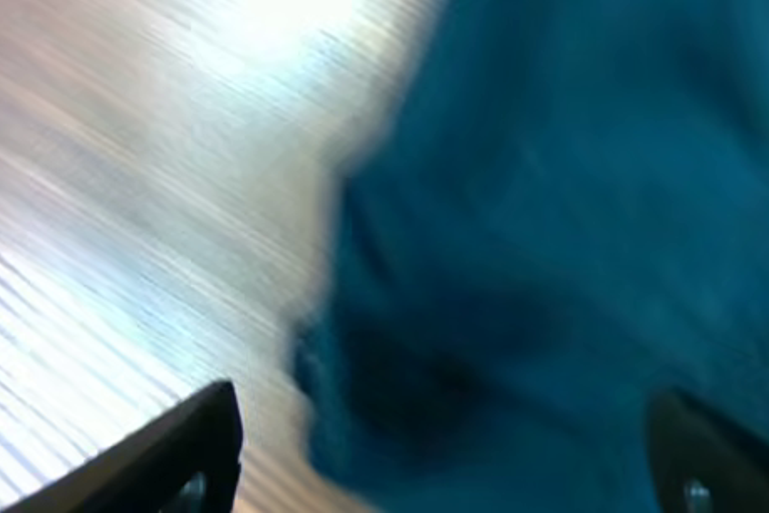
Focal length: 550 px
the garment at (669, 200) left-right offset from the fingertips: Right by 66 millimetres
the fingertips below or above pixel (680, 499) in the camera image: Above
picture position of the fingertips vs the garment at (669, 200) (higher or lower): Lower
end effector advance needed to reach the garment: 83 millimetres
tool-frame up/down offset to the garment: Up by 4 millimetres
